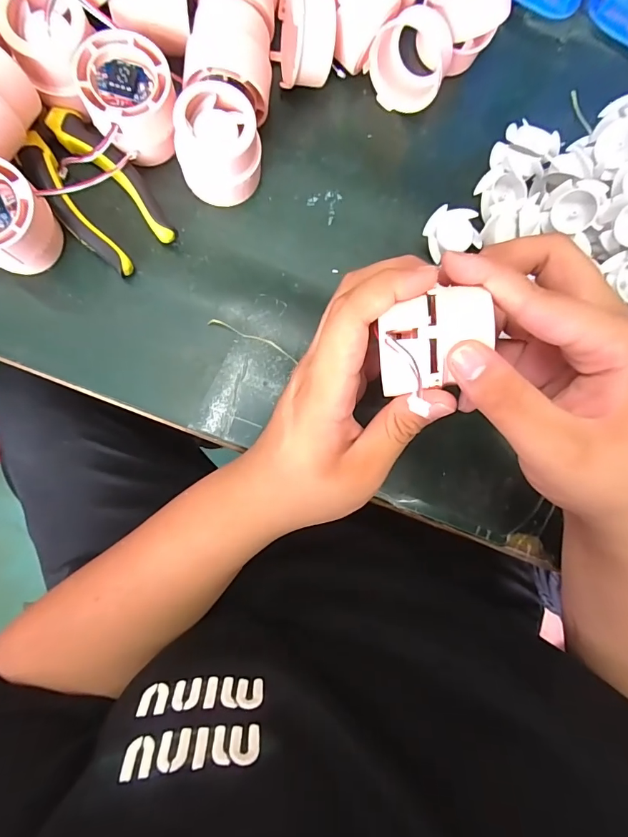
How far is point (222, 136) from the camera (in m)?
0.24
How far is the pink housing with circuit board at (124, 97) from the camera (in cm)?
26.3
